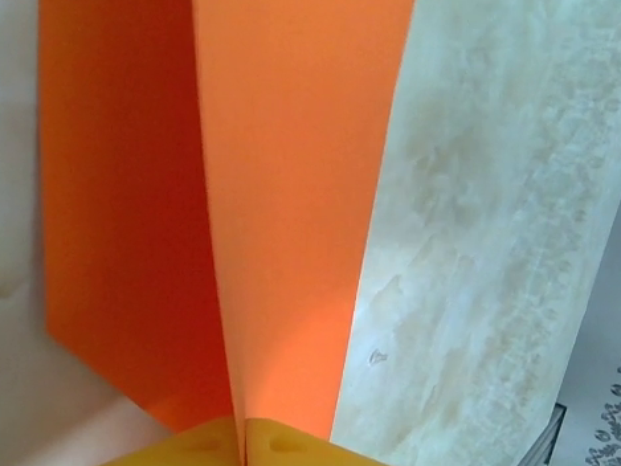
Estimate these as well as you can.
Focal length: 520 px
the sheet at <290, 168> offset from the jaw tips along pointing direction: 48 millimetres.
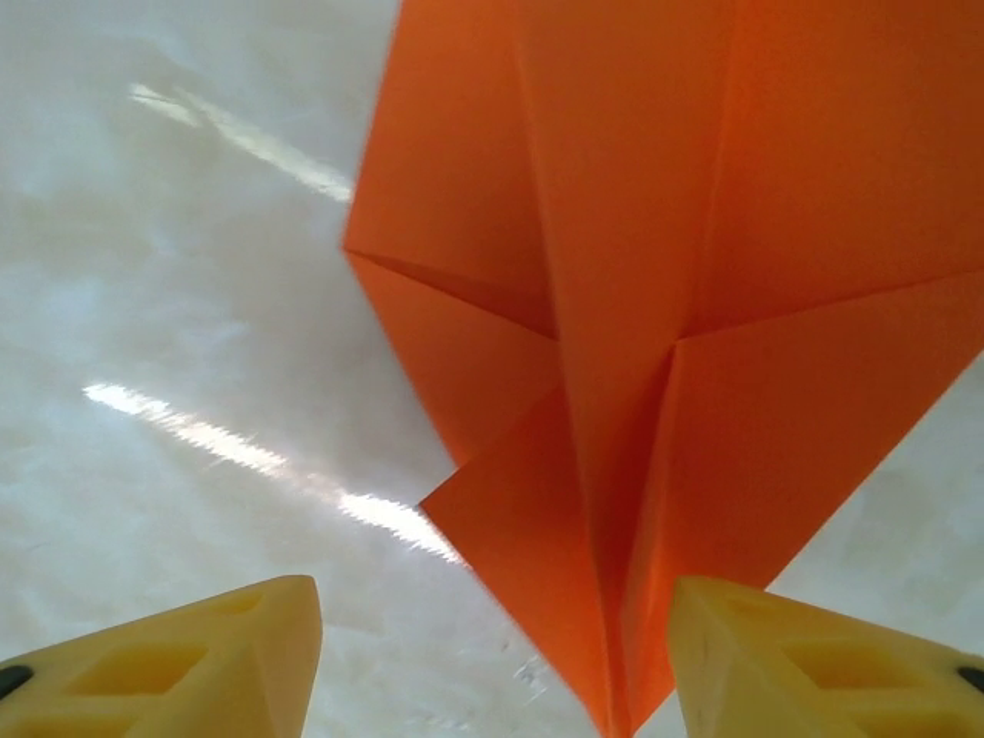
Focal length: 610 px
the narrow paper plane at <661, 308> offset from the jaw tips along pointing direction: 24 millimetres.
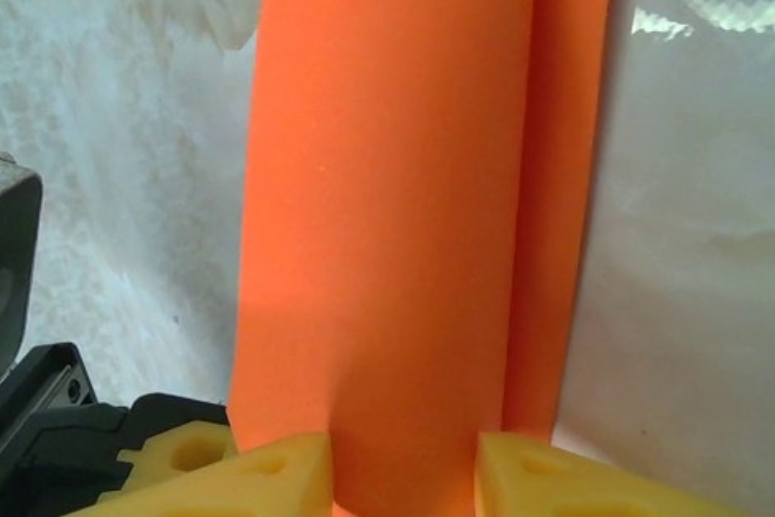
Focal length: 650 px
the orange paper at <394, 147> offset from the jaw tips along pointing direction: 5 millimetres.
